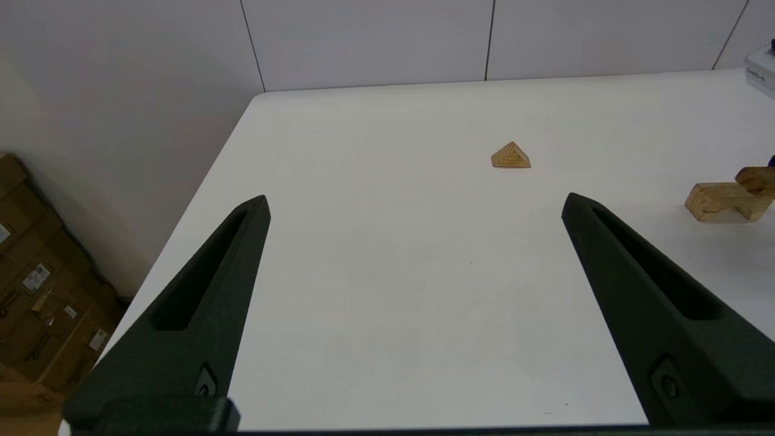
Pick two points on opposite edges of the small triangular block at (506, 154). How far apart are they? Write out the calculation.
Physical span ~ 4.0 cm
Endpoints: (493, 154), (525, 154)
Span in pixels = 525 - 493 = 32 px
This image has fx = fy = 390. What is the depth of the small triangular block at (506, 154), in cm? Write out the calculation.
Distance = focal length * physical span / span in pixels = 390 * 4.0 / 32 = 48.8 cm
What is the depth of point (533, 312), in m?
0.33
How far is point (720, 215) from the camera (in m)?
0.41
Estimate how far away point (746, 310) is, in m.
0.33
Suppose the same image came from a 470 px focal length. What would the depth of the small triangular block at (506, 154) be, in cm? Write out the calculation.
Distance = focal length * physical span / span in pixels = 470 * 4.0 / 32 = 58.8 cm
